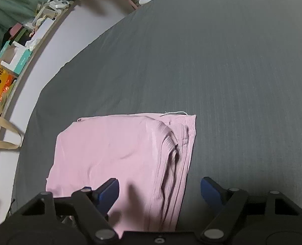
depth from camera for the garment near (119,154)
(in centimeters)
Approx. 18.4 centimeters
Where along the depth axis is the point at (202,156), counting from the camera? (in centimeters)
Approx. 16.0 centimeters
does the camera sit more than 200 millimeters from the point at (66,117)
Yes
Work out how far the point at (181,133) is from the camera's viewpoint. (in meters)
Approx. 0.176 meters
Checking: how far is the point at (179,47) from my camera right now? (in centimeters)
Approx. 24.5 centimeters
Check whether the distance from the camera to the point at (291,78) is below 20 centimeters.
Yes
